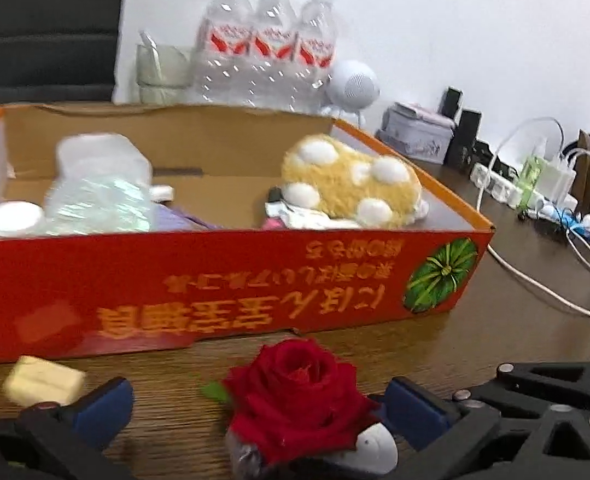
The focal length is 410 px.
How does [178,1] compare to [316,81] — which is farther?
[316,81]

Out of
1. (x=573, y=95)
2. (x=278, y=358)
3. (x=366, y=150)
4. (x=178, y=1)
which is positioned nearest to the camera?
(x=278, y=358)

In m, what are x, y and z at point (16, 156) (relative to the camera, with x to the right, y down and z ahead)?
(-0.235, -0.078, 0.287)

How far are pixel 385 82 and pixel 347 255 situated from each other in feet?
1.791

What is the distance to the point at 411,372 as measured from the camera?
0.215 metres

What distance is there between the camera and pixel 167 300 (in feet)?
0.545

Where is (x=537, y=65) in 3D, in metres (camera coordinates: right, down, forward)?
(0.527, -0.385, 0.713)

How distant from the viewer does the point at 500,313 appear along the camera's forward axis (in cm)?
29.6

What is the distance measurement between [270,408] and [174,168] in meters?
0.280

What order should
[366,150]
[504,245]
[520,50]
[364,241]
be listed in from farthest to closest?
[520,50] → [504,245] → [366,150] → [364,241]

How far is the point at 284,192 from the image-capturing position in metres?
0.283

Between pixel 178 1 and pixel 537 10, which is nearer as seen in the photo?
pixel 178 1

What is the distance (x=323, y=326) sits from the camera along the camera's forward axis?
8.77 inches

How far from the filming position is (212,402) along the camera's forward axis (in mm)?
168

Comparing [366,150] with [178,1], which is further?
[178,1]

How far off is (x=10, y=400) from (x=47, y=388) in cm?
2.4

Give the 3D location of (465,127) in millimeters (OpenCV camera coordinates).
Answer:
(291, -195, 638)

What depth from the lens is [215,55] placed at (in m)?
0.491

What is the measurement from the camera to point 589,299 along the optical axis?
0.375 metres

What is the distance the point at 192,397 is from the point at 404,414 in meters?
0.095

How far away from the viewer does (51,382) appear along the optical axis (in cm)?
13.9

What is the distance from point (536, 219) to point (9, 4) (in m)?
0.760

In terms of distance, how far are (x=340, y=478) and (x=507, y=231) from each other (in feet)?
1.421
